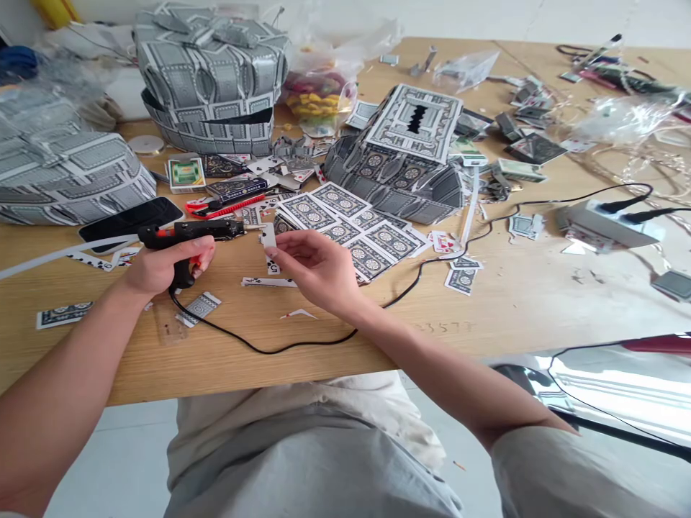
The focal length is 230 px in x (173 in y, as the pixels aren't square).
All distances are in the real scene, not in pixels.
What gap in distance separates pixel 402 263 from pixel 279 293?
0.683 feet

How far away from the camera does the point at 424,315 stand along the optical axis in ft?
1.248

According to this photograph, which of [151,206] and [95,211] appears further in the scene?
[151,206]

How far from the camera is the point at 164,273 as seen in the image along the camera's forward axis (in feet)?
0.613

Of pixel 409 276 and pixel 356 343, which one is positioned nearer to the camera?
pixel 356 343

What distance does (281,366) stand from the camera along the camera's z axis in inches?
10.83

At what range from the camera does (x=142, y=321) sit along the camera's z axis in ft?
0.769

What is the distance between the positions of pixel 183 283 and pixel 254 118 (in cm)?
49.0

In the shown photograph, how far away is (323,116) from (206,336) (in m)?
0.598

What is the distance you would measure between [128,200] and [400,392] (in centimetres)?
64.4

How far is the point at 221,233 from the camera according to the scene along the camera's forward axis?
208mm

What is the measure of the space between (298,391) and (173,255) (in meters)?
0.351

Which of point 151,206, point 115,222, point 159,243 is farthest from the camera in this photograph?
point 151,206

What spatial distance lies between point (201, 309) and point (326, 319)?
174 mm

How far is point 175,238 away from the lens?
0.183 metres

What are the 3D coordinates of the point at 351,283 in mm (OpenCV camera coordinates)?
(4, 34, 254)

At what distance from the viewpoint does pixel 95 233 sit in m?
0.266

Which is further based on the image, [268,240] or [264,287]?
[264,287]

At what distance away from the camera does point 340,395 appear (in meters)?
0.373

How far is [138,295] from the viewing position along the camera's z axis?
0.190 meters

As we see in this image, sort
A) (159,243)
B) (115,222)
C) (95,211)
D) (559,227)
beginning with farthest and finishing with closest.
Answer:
1. (559,227)
2. (115,222)
3. (95,211)
4. (159,243)

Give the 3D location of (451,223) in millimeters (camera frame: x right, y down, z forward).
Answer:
(184, -88, 490)

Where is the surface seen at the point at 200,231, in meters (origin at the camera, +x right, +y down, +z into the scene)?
(-0.142, -0.037, 0.195)
